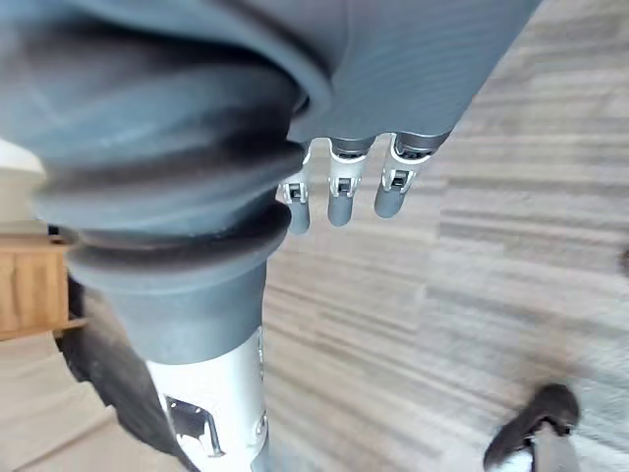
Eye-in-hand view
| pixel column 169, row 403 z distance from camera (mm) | 75 |
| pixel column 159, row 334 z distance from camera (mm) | 66 |
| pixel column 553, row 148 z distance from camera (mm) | 470 |
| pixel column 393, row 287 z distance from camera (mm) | 604 |
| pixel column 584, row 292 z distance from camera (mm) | 449 |
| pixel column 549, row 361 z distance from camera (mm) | 470 |
